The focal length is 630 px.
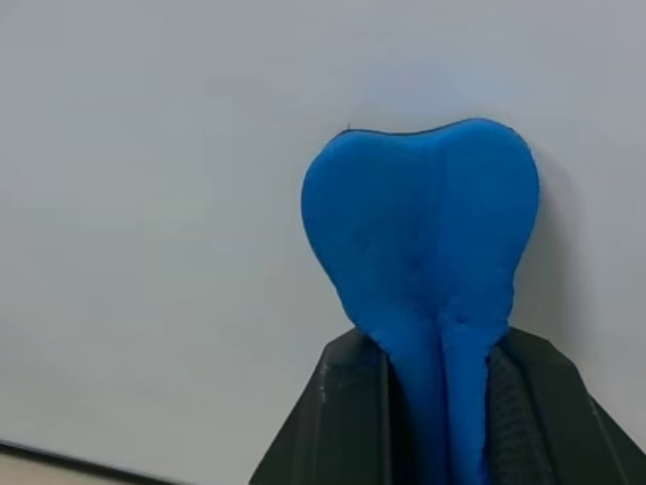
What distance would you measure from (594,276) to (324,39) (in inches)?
2.24

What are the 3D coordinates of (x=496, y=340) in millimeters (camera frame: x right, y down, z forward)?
(24, 13, 84)

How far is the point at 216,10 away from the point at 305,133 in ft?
0.073

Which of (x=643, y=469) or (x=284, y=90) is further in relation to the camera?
(x=284, y=90)

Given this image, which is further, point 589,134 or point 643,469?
point 589,134

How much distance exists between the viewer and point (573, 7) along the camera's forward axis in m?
0.085

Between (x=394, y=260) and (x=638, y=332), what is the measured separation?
49 millimetres

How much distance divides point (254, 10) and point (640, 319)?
0.259 ft

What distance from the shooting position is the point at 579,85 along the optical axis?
90mm

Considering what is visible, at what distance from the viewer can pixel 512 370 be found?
7.6cm

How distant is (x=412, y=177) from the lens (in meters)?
0.086

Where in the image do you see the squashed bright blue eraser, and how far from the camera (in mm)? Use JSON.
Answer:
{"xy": [425, 236], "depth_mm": 86}

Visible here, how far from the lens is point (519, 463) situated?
70 millimetres

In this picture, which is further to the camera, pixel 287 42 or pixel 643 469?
pixel 287 42

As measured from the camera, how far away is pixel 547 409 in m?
0.069

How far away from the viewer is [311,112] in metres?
0.100

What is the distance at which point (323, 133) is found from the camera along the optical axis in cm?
10.1

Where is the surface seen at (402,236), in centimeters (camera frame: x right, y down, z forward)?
(1.1, -0.1, 8.6)
